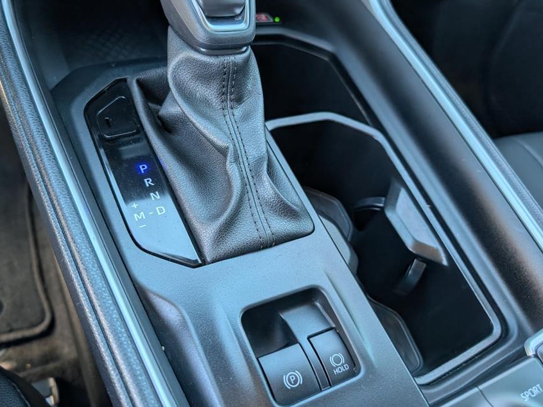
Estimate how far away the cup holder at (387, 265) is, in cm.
36.8
